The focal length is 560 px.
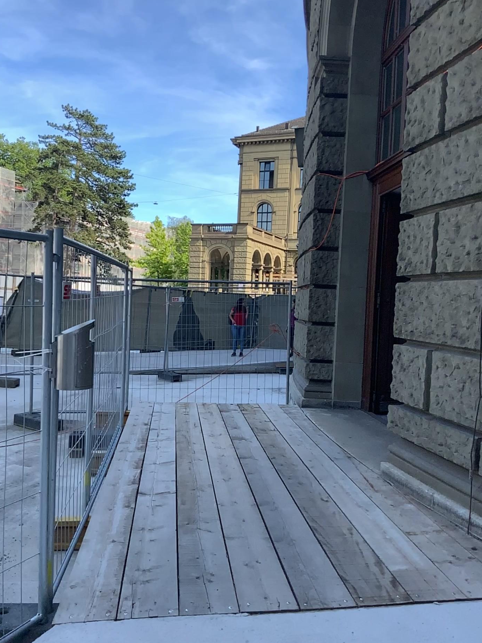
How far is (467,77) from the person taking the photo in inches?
146

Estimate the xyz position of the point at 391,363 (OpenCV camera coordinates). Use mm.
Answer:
(1240, 343, 4592)

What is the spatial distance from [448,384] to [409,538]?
3.42ft

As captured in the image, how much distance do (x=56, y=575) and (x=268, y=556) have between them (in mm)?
1131

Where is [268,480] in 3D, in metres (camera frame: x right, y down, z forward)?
(0.21, 1.25, 4.37)

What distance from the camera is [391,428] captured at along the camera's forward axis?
179 inches

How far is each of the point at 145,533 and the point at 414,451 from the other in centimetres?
210

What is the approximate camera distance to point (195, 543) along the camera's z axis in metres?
3.27

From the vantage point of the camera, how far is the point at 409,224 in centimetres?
443

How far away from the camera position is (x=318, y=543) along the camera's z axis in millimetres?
3297

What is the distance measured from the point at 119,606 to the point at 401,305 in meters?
3.02

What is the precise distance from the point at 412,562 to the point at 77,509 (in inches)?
91.8

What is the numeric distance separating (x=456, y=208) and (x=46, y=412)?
2846 millimetres

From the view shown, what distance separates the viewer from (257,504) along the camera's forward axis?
3.89 meters

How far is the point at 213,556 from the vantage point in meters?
3.11

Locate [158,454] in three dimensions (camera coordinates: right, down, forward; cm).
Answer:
(-73, 119, 498)

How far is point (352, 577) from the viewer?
115 inches

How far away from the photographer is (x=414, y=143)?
4.42 meters
